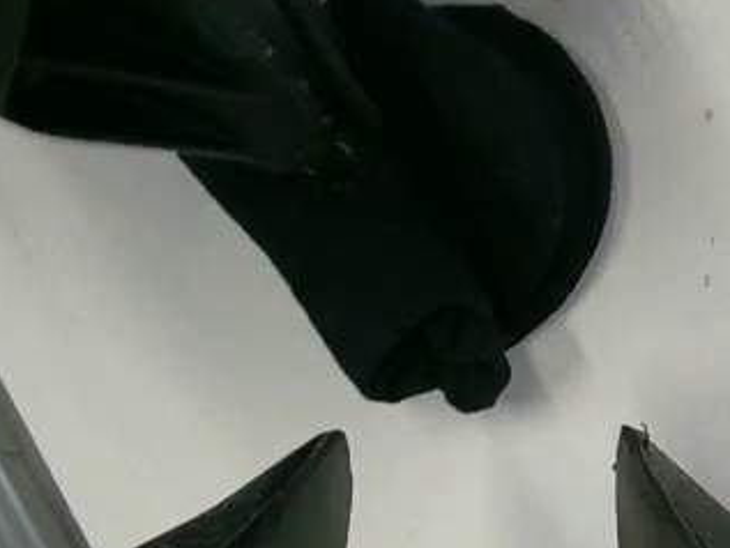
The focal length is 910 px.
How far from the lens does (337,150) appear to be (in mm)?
213

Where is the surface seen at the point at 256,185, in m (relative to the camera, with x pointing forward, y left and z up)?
(0.232, 0.026, 0.021)

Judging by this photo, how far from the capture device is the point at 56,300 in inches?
11.82

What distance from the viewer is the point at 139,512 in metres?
0.30

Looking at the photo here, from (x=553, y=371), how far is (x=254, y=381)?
9.1cm

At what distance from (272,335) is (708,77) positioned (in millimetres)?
139

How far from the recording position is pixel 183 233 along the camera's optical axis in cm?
27.7

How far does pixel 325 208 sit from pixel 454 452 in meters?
0.08

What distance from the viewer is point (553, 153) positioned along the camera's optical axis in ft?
0.69

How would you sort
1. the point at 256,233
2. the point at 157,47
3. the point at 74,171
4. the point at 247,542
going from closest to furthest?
1. the point at 247,542
2. the point at 157,47
3. the point at 256,233
4. the point at 74,171

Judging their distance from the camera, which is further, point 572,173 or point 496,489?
point 496,489

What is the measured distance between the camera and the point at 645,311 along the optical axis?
221 millimetres

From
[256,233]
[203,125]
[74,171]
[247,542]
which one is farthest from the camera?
[74,171]

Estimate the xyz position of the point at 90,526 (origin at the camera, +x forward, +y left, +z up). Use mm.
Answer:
(308, 89, -83)

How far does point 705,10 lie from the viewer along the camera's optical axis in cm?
20.7

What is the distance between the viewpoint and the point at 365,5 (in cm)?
22.9

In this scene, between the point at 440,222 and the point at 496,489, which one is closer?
the point at 440,222

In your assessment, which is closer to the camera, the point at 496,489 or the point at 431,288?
the point at 431,288

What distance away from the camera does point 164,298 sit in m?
0.28

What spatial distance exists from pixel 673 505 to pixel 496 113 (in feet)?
0.42

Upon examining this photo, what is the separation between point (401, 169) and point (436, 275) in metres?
0.03

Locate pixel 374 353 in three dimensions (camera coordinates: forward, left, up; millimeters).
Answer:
(214, -2, -19)

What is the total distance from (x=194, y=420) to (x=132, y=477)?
0.107ft
